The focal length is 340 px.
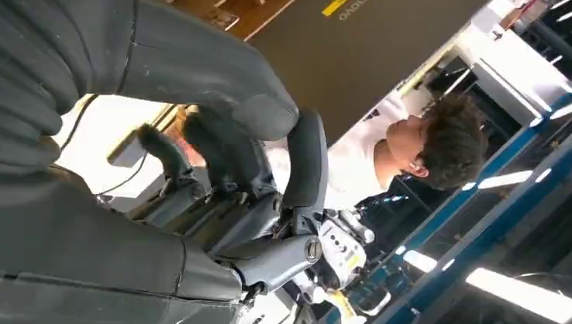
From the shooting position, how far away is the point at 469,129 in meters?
0.82

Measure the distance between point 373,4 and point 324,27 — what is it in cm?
6.3

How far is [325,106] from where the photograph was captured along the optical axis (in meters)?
0.37

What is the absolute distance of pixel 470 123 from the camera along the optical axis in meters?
0.82

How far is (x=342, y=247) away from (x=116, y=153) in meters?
1.66

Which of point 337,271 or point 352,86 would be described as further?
point 337,271

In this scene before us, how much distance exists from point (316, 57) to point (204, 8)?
17.3 cm

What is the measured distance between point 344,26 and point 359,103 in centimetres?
11.0

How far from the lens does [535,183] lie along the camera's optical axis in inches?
137.26

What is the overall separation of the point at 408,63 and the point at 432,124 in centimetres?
55.2

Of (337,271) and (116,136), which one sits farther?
(337,271)

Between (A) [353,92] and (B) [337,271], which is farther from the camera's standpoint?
(B) [337,271]

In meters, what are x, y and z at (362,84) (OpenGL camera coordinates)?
(0.083, 0.084, -0.366)

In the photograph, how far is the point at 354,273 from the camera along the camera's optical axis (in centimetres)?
197.6

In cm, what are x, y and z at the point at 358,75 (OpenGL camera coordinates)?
(8.0, 9.5, -37.2)

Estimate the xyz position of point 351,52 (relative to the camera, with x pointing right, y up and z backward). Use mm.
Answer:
(75, 126, -387)

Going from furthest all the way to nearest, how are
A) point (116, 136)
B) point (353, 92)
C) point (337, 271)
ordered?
point (337, 271)
point (116, 136)
point (353, 92)

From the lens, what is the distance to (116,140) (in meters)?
0.51

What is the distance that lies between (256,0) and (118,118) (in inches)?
11.87

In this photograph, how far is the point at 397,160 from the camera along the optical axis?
0.93 meters

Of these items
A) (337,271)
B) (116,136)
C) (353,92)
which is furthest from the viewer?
(337,271)

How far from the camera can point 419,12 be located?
1.240 ft

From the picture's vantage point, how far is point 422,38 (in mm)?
364
